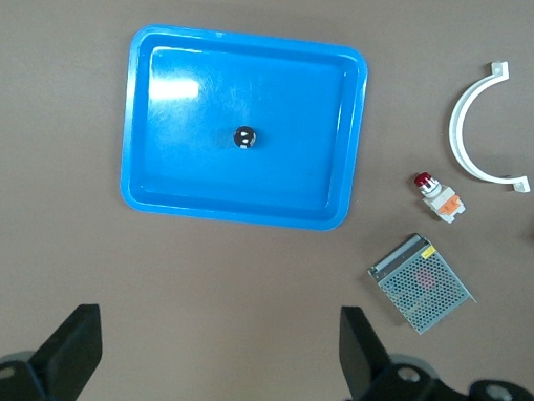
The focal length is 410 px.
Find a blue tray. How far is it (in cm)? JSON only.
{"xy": [201, 84], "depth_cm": 59.7}
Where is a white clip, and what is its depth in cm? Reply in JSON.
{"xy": [499, 68], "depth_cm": 58.8}
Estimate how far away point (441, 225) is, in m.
0.633
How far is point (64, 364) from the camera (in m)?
0.121
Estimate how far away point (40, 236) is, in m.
0.625
